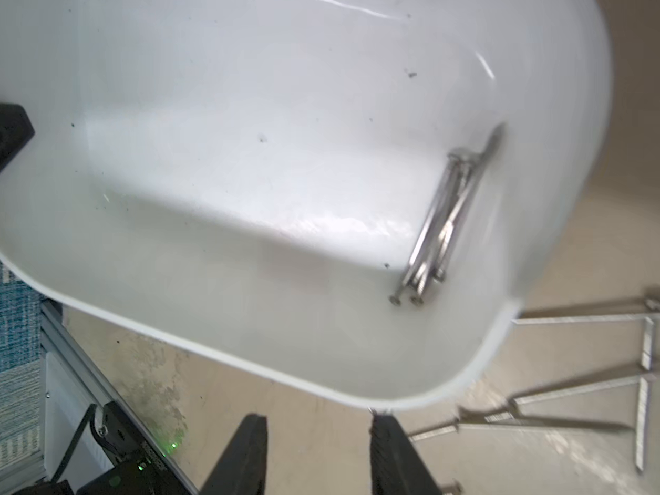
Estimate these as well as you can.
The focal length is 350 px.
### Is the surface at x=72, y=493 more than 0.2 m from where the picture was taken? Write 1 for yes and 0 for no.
1

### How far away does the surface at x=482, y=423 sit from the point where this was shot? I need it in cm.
19.4 cm

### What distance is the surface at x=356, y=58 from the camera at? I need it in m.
0.171 m

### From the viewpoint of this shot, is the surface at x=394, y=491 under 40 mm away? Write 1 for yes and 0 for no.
0

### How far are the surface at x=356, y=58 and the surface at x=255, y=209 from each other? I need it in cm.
9.3 cm

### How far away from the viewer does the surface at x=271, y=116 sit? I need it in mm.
186 mm

